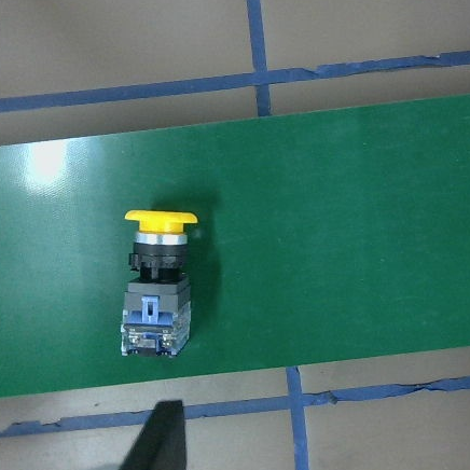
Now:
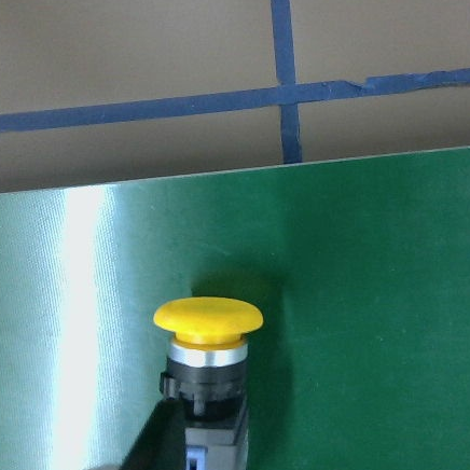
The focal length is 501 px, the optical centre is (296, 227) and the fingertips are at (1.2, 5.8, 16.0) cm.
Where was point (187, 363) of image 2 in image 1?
[146, 243]
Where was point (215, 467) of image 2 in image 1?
[165, 309]
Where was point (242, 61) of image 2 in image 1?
[227, 54]
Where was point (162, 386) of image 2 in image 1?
[130, 260]
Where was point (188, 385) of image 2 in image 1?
[147, 257]
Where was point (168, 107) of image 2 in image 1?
[174, 87]
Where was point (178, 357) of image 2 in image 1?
[140, 240]
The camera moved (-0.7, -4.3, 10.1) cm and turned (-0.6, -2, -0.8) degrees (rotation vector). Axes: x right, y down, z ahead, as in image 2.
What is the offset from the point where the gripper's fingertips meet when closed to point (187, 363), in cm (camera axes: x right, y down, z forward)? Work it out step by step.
Match in image 1: (146, 243)
Lens distortion: small
Without the rotation = (146, 243) rotated by (0.6, 2, 0.8) degrees = (165, 236)
Disparity in y = 236 - 363 = -127 px
Pixels from centre = 236 - 227 = 9 px
Depth = (focal length * move down - pixels from centre * move ahead) / disparity = (501 * (-4.3) - 9 * 10.1) / (-127) = (-2154.3 - 90.9) / (-127) = -2245.2 / (-127) = 17.7 cm
Right of the camera = (x - centre x) * depth / focal length = (187 - 296) * 17.7 / 501 = -3.9 cm
Down from the camera = (y - centre y) * depth / focal length = (363 - 227) * 17.7 / 501 = 4.8 cm
From the fingertips = (right, down, depth) - fingertips = (-3.9, 4.8, 17.7) - (1.2, 5.8, 16.0) = (-5.1, -1.0, 1.7) cm
Between the fingers? no
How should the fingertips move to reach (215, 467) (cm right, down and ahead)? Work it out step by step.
Match in image 1: (165, 309)
Lens distortion: small
Without the rotation = (165, 309) rotated by (0.6, 2, 0.8) degrees = (183, 301)
Disparity in y = 301 - 467 = -166 px
Pixels from centre = 301 - 227 = 74 px
Depth = (focal length * move down - pixels from centre * move ahead) / disparity = (501 * (-4.3) - 74 * 10.1) / (-166) = (-2154.3 - 747.4) / (-166) = -2901.7 / (-166) = 17.5 cm
Right of the camera = (x - centre x) * depth / focal length = (215 - 296) * 17.5 / 501 = -2.8 cm
Down from the camera = (y - centre y) * depth / focal length = (467 - 227) * 17.5 / 501 = 8.4 cm
From the fingertips = (right, down, depth) - fingertips = (-2.8, 8.4, 17.5) - (1.2, 5.8, 16.0) = (-4.0, 2.6, 1.5) cm
Between the fingers? no
